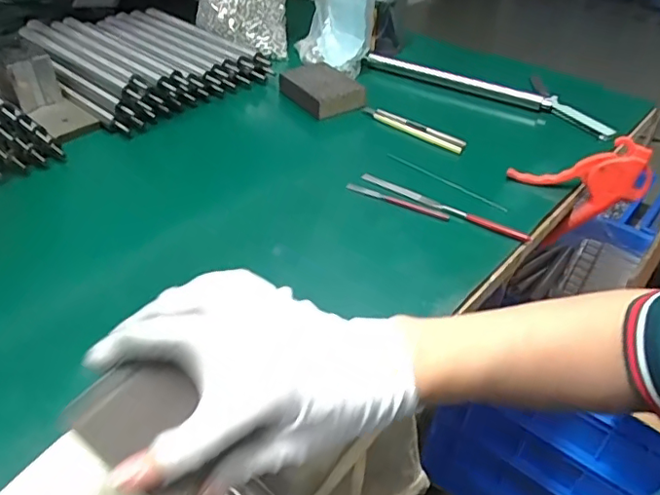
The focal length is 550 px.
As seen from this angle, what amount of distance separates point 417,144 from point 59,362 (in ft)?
1.389

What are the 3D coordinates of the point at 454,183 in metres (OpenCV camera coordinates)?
(0.126, -0.065, 0.560)

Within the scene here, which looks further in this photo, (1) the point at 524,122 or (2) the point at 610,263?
(2) the point at 610,263

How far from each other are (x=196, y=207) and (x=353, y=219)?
0.171m

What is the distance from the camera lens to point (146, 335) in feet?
0.880

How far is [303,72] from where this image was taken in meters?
0.695

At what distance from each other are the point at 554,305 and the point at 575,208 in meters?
0.231

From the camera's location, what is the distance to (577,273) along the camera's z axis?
2.776 ft

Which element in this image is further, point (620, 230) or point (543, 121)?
point (620, 230)

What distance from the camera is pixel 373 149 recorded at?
608 millimetres

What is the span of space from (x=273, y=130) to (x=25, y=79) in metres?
0.287

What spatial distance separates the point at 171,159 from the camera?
2.051 feet

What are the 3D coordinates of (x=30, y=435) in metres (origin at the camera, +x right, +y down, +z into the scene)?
(-0.177, 0.111, 0.326)

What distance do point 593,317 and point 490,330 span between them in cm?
7.5

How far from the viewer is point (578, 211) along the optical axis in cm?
56.1

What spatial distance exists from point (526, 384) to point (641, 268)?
1.177ft

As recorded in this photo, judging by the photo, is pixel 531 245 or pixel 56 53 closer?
pixel 531 245

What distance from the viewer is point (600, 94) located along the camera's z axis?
770 mm

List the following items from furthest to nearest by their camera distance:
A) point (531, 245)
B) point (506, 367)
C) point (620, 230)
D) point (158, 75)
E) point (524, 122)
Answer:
point (620, 230) > point (524, 122) > point (158, 75) > point (531, 245) > point (506, 367)

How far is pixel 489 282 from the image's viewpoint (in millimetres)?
451

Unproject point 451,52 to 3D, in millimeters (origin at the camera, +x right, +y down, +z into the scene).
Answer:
(184, -296, 837)

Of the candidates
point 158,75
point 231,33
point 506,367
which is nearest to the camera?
point 506,367

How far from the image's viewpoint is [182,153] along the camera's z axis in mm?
632
